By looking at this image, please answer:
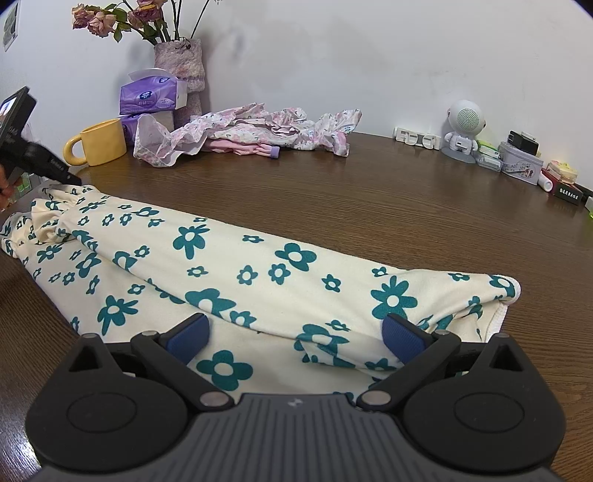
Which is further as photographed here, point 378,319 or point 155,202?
point 155,202

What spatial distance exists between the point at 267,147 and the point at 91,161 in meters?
0.370

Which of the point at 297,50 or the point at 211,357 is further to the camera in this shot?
the point at 297,50

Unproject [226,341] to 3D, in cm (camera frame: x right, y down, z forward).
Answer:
(-3.8, 4.8, 14.2)

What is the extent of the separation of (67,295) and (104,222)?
0.082 metres

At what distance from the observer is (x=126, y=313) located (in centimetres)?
14.5

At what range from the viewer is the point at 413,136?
0.524 metres

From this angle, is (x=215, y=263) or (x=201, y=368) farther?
(x=215, y=263)

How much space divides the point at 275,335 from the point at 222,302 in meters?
0.039

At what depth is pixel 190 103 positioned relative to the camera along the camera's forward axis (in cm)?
58.2

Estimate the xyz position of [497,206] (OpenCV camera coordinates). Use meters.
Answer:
(0.291, -0.065, 0.320)

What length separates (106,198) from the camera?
259 millimetres

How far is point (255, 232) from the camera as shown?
212 mm

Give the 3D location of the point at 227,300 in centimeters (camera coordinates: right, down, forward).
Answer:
(-4.2, 2.9, 16.2)

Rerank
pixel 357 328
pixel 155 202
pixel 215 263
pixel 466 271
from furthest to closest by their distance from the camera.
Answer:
pixel 155 202 → pixel 466 271 → pixel 215 263 → pixel 357 328

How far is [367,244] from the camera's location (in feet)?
0.766

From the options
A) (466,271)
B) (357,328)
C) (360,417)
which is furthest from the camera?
(466,271)

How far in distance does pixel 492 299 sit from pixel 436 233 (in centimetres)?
12.7

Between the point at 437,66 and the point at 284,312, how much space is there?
2.016ft

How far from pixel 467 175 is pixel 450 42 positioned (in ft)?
1.059

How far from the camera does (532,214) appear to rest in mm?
312

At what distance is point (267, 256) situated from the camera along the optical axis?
0.188 metres

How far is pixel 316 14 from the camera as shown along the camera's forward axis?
454 millimetres
